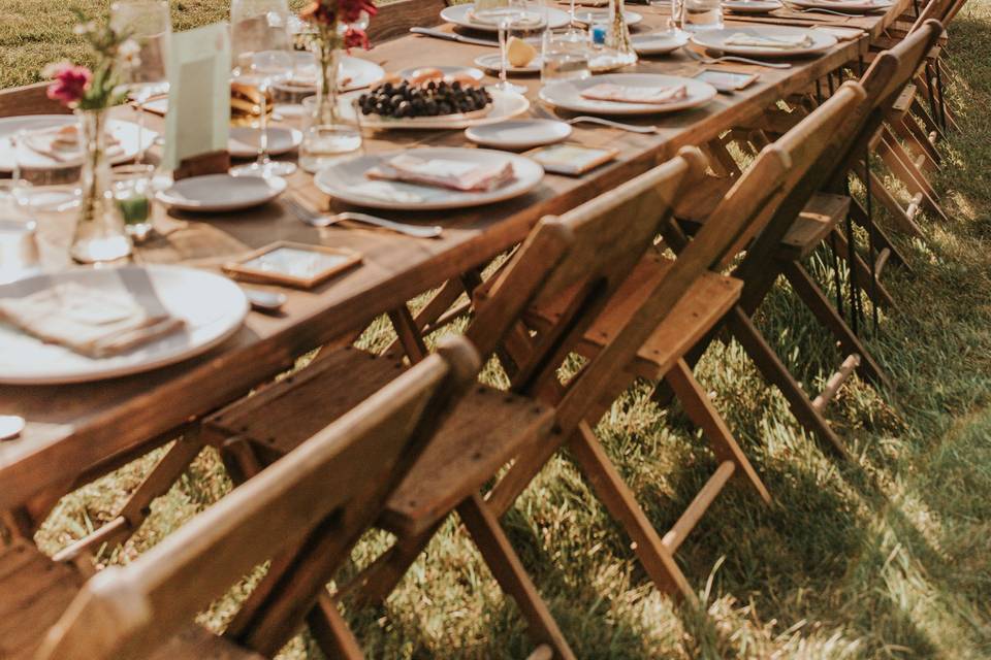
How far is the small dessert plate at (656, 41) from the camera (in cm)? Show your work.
Opposite edges: (632, 46), (688, 39)
Actual size across the view ≈ 18.0 cm
Apparent size = sqrt((688 - 632)^2 + (46 - 39)^2) = 56 px
Focal length ≈ 1120 px
Distance from the camera = focal length * actual size / apparent size = 1120 * 18.0 / 56 = 360.0 cm
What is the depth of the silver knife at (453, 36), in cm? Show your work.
Opposite edges: (410, 28), (497, 45)
Actual size across the view ≈ 29.1 cm
Apparent size = sqrt((497 - 410)^2 + (45 - 28)^2) = 89 px
Distance from the camera = focal length * actual size / apparent size = 1120 * 29.1 / 89 = 366.2 cm
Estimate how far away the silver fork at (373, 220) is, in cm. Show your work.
Opposite edges: (287, 205), (441, 236)
Actual size across the view ≈ 27.3 cm
Apparent size = sqrt((441 - 287)^2 + (236 - 205)^2) = 157 px
Distance from the camera = focal length * actual size / apparent size = 1120 * 27.3 / 157 = 194.8 cm
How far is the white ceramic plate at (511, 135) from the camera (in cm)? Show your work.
Opposite edges: (465, 137), (572, 130)
Actual size across the view ≈ 23.8 cm
Apparent size = sqrt((572 - 465)^2 + (137 - 130)^2) = 107 px
Distance from the camera = focal length * actual size / apparent size = 1120 * 23.8 / 107 = 249.1 cm
